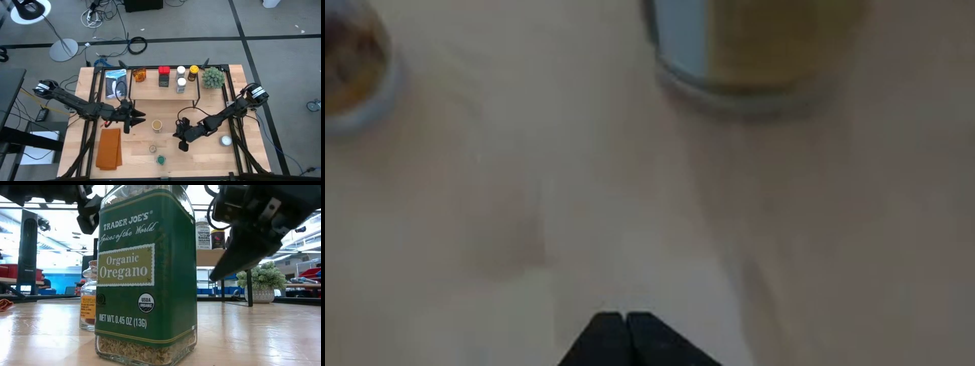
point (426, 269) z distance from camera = 7 inches
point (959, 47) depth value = 8 inches
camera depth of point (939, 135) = 7 inches
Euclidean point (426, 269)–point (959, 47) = 6 inches
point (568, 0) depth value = 9 inches
